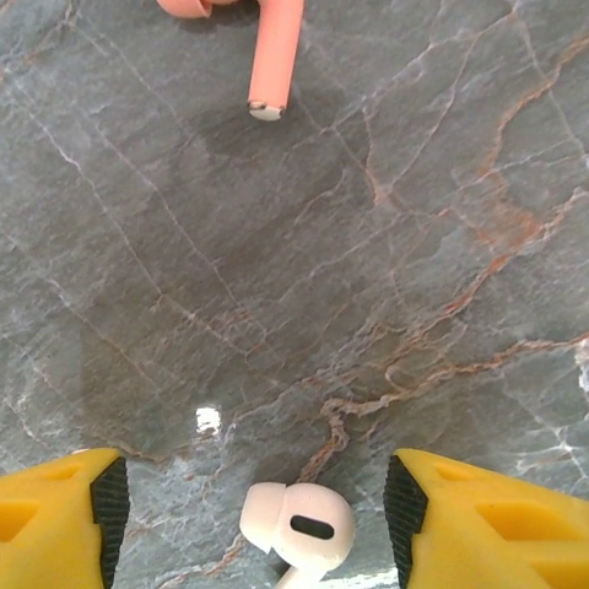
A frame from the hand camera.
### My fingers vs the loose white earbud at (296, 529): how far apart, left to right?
7 mm right

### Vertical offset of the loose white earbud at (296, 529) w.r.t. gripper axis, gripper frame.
7 mm down

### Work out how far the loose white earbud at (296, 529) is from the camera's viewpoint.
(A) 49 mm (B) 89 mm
(B)

